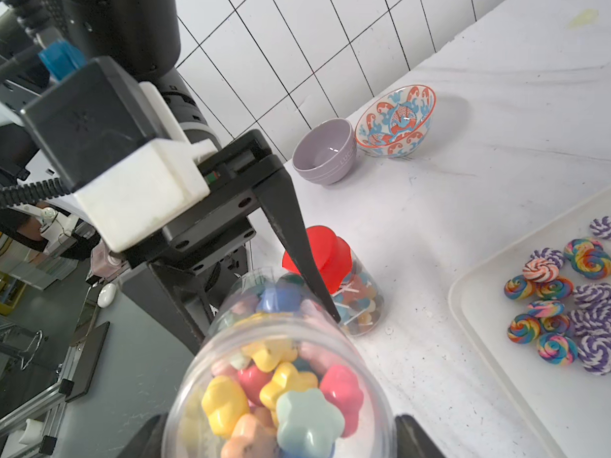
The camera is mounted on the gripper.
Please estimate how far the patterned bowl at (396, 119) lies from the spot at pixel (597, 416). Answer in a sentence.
In the real scene, the patterned bowl at (396, 119) and the spot at pixel (597, 416) are separated by 43.2 centimetres, point to point.
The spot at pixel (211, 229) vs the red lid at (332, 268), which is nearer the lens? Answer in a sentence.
Between the spot at pixel (211, 229) and the red lid at (332, 268), the one closer to the camera is the spot at pixel (211, 229).
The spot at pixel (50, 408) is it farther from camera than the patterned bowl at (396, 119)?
Yes
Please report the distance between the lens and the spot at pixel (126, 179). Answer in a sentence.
Relative to the camera, the spot at pixel (126, 179) sits at a depth of 9.4 centimetres.
